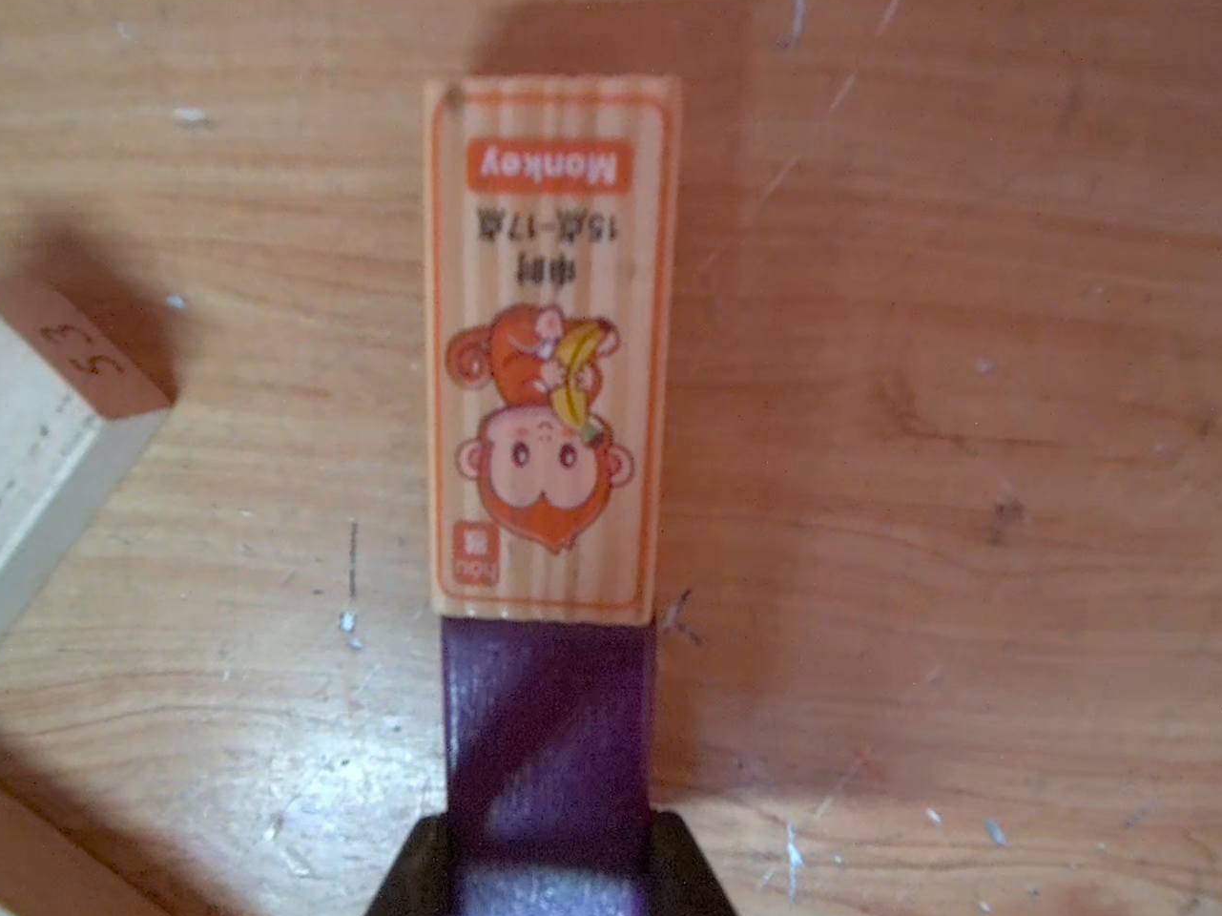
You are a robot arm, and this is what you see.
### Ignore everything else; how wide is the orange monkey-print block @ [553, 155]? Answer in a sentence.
Width-wise, the orange monkey-print block @ [553, 155] comes in at 2.7 cm.

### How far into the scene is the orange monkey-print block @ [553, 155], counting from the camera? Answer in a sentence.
The range from the camera to the orange monkey-print block @ [553, 155] is 6.9 cm.

